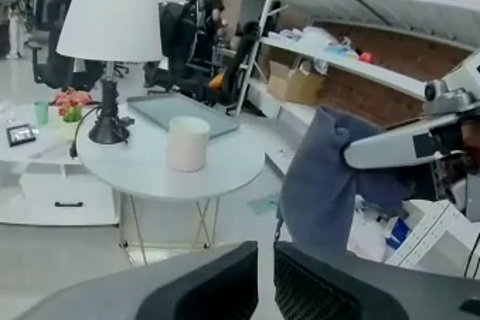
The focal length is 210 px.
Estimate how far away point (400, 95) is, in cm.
144.6
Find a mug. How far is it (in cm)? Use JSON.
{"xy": [187, 142], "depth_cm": 39.7}
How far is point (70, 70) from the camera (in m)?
1.203
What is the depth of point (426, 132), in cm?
14.7
